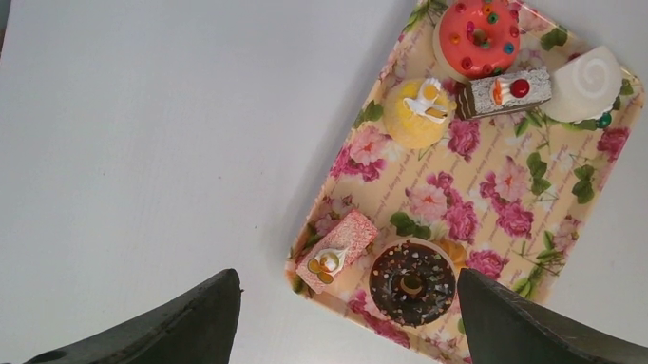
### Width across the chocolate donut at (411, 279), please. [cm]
Around 6.4 cm.

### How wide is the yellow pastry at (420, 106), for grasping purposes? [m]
Around 0.054 m.

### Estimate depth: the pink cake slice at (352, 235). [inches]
Around 11.9 in.

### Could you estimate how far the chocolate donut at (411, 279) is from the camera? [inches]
Around 12.1 in.

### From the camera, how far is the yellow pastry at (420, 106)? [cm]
Around 30.4 cm.

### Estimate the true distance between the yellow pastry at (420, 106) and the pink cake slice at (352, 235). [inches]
Around 4.3 in.

